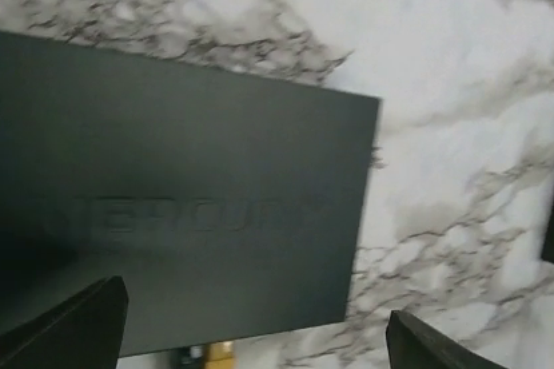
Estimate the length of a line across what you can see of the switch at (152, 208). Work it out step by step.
Real size ~ 9.7 cm
Edge pixels: (152, 58), (152, 350)
Apparent size = 350 - 58 = 292 px
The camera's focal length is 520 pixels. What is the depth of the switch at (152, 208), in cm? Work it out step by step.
Depth = focal length * real size / apparent size = 520 * 9.7 / 292 = 17.3 cm
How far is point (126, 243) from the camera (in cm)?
16.8
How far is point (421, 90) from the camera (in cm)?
26.3
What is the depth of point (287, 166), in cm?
19.7
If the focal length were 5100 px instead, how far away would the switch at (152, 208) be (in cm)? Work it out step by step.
Depth = focal length * real size / apparent size = 5100 * 9.7 / 292 = 169.4 cm
